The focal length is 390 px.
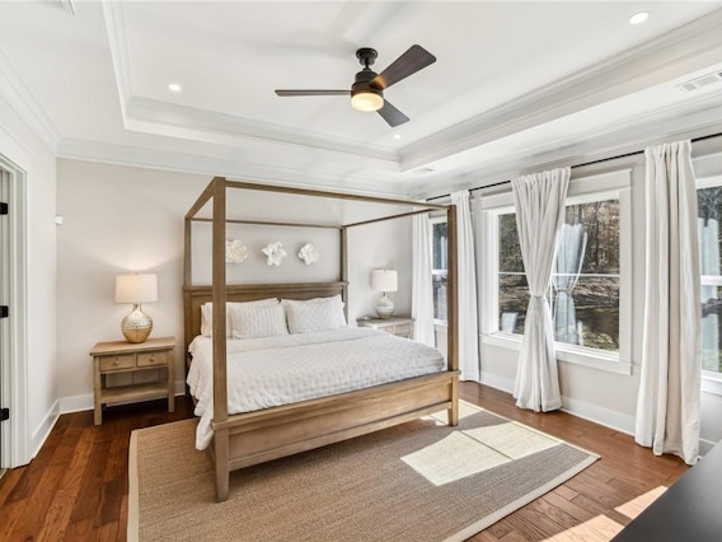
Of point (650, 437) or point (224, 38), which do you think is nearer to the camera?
point (224, 38)

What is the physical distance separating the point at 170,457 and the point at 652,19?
4.20 meters

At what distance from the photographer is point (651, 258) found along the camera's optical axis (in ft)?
10.1

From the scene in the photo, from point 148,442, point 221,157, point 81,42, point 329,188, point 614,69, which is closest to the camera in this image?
point 81,42

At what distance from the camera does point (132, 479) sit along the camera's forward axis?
262cm

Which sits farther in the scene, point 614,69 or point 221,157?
point 221,157

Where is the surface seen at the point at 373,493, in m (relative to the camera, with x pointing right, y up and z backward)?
(0.08, -1.41, -2.47)

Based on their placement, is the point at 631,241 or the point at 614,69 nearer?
the point at 614,69

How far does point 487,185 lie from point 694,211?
81.0 inches

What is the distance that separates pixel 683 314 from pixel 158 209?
4.86 meters

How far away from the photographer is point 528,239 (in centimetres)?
401

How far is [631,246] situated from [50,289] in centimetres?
515

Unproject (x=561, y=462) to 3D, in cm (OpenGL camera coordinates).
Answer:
(146, -139, -281)

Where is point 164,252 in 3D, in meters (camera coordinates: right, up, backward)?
(-2.12, 0.20, -4.23)

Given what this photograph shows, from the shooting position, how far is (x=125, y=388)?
3.83 meters

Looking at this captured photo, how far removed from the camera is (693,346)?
2.82 m

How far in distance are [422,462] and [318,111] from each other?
3004 millimetres

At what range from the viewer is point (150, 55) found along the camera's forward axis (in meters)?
2.57

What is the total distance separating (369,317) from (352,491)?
125 inches

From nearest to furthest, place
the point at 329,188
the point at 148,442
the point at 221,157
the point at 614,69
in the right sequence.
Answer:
the point at 614,69, the point at 148,442, the point at 221,157, the point at 329,188

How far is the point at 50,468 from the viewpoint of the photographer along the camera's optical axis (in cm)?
276

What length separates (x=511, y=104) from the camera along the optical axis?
3.30m

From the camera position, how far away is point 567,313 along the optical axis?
390cm
